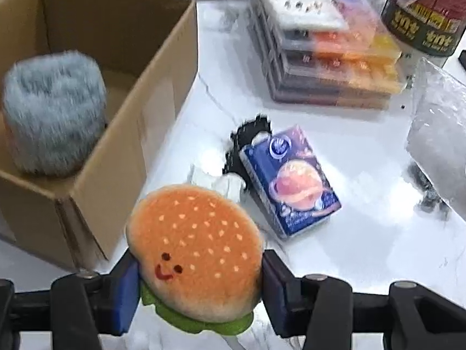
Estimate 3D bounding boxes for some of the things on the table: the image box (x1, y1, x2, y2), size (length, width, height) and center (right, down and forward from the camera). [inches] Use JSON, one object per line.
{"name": "purple planet box", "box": [240, 126, 341, 238], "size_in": [2.7, 2.1, 1.5], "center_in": [1.6, 0.4, 12.1]}

